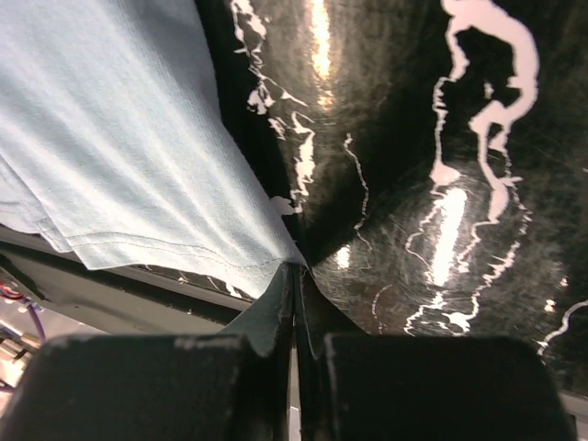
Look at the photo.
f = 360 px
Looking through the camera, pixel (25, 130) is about 14.2 cm away.
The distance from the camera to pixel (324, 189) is 11.5 cm.
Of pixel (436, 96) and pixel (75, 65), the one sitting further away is pixel (75, 65).
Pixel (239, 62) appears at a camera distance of 9.4 cm.
